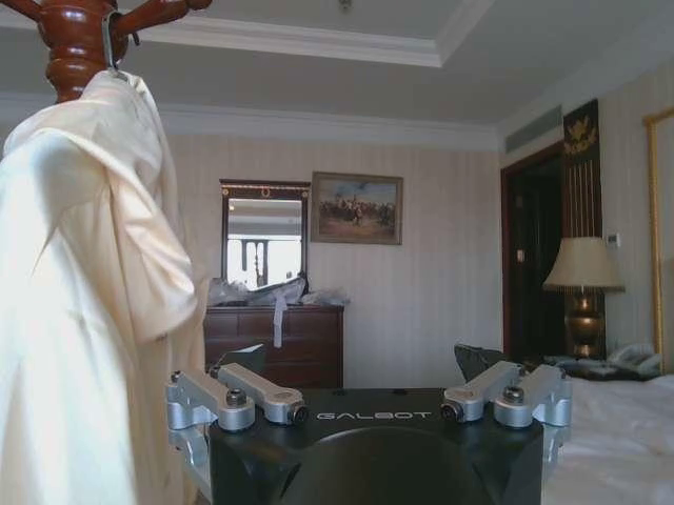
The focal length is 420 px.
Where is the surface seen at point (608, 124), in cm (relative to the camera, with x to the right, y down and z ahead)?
(172.6, -86.0, 264.2)

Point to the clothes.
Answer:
[85, 305]

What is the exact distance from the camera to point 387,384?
3575mm

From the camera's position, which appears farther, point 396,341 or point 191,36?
point 396,341

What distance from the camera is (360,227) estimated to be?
3663 millimetres

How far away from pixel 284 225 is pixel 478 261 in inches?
71.00

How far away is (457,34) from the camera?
8.212 feet

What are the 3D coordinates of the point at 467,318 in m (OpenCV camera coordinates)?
(1.165, 0.547, 3.781)

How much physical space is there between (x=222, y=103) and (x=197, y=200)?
0.822 metres

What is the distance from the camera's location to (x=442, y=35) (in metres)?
2.634

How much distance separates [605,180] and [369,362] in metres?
2.238

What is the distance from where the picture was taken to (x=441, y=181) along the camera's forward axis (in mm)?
3824

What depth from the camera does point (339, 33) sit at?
2621 mm

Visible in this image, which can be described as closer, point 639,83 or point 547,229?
point 639,83

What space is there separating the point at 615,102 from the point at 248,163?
8.851ft

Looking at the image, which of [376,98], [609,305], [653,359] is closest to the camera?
[653,359]

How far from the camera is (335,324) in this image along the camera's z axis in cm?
309.8

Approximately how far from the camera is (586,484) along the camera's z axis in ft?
3.000
